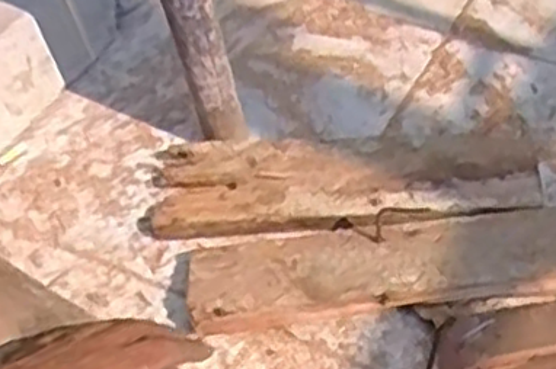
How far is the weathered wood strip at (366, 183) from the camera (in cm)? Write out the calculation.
Opposite edges: (144, 214), (542, 188)
Actual size ≈ 36.2 cm
Apparent size = √((542 - 144)² + (214 - 188)²) = 399 px
Focal length ≈ 890 px
Distance = focal length · actual size / apparent size = 890 · 36.2 / 399 = 80.7 cm
